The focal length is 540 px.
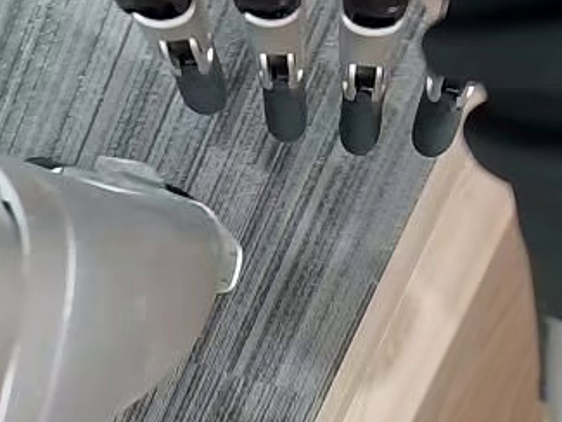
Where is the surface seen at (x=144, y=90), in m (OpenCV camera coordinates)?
(-0.141, -0.122, 0.601)

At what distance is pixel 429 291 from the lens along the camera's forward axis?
0.69 meters

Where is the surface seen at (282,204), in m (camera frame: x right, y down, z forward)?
(0.003, -0.006, 0.670)

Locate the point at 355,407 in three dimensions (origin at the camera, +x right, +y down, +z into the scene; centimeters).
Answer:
(9.7, 25.7, 67.4)

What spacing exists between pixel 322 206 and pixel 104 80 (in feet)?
0.92

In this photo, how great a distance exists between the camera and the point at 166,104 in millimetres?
610

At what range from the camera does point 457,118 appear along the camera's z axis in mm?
154

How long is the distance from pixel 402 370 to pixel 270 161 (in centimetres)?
32.4

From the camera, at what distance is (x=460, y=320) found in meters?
0.72

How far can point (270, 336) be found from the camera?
2.257 ft

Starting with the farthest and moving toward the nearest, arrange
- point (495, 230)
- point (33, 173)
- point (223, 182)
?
point (495, 230) → point (223, 182) → point (33, 173)

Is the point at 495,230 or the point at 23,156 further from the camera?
the point at 495,230

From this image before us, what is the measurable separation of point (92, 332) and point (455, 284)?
0.60 meters

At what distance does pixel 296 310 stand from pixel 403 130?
0.27m

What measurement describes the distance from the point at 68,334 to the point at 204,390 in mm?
521

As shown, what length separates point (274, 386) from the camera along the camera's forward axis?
700 mm

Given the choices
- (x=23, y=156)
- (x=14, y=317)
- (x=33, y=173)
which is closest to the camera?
(x=14, y=317)

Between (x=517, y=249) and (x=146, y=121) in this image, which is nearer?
(x=146, y=121)

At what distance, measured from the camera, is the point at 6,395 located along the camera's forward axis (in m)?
0.15

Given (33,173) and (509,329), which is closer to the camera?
(33,173)

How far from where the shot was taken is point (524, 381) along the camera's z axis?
770mm

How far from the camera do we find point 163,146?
613 millimetres

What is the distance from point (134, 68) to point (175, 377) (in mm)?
353
